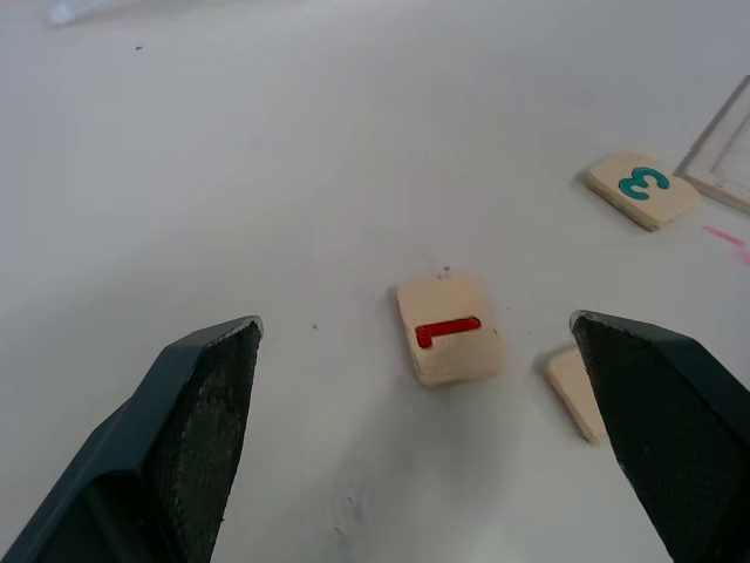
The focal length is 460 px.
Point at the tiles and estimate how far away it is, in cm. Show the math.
Pixel: (448, 330)
Endpoints: (408, 339), (493, 318)
Size in the image = √((493 − 408)² + (339 − 318)²) = 88 px
Actual size ≈ 2.9 cm
Distance from the camera = focal length × actual size / size in the image = 460 × 2.9 / 88 = 15.2 cm
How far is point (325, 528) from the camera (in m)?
0.114
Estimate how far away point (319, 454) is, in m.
0.125
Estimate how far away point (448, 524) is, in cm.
11.5
